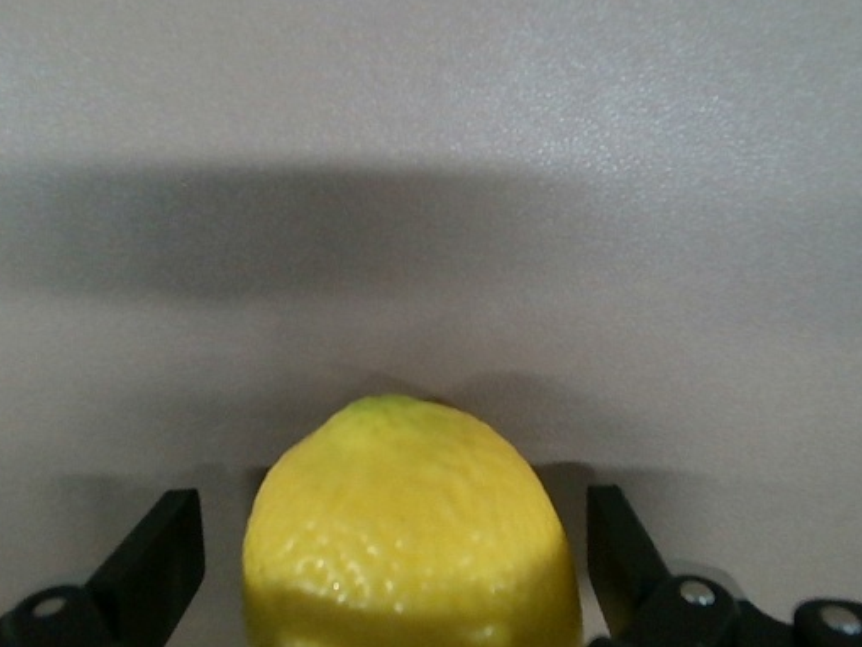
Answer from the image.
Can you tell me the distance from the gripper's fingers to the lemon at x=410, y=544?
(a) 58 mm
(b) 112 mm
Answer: (a)
